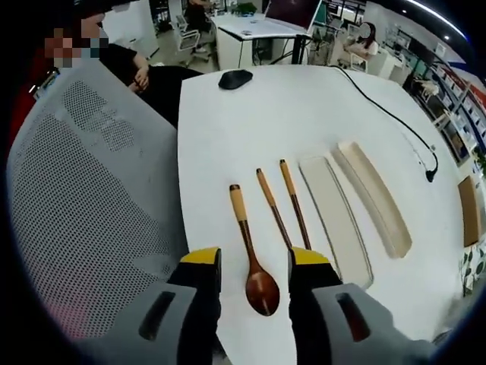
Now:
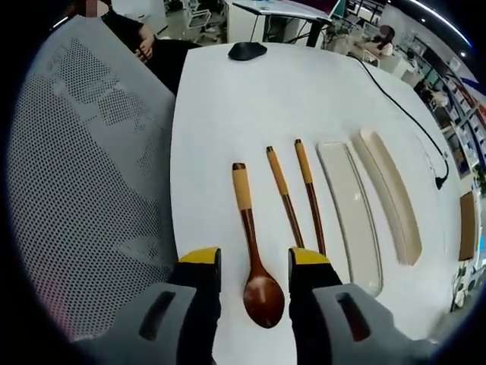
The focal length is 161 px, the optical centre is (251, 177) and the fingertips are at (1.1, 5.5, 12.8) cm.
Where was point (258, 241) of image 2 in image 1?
[254, 245]
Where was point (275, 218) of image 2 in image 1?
[266, 226]
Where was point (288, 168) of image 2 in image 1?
[274, 184]
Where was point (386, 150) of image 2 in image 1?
[366, 158]
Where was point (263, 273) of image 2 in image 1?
[260, 270]
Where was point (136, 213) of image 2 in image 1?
[149, 234]
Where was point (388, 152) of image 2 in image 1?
[368, 159]
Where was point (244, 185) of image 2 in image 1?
[239, 201]
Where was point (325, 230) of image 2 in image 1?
[309, 233]
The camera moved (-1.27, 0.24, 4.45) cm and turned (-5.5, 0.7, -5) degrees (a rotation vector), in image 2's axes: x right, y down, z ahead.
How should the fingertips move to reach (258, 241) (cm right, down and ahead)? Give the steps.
In image 1: (254, 245)
Lens distortion: too large to triangulate
Estimated depth ~ 15.5 cm
Right of the camera ~ 0.8 cm
Down from the camera ~ 6.5 cm
From the fingertips = (right, down, depth) - fingertips = (0.8, 6.5, 15.5) - (1.1, 5.5, 12.8) = (-0.3, 1.0, 2.7) cm
Would the fingertips close on that exact spot? no
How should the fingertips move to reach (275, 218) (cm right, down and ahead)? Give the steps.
In image 1: (266, 226)
Lens distortion: small
With the camera's turn undone = (266, 226) rotated by (5.5, -0.7, 5) degrees = (260, 211)
Shift in x = 260 - 275 = -15 px
Pixels from centre = 260 - 251 = 9 px
Depth = (focal length * move right - pixels from centre * move ahead) / shift = (161 * (-1.27) - 9 * 4.45) / (-15) = (-204.47 - 40.05) / (-15) = -244.52 / (-15) = 16.3 cm
Right of the camera ~ 2.5 cm
Down from the camera ~ 4.3 cm
From the fingertips = (right, down, depth) - fingertips = (2.5, 4.3, 16.3) - (1.1, 5.5, 12.8) = (1.4, -1.2, 3.5) cm
Would the fingertips close on that exact spot? no
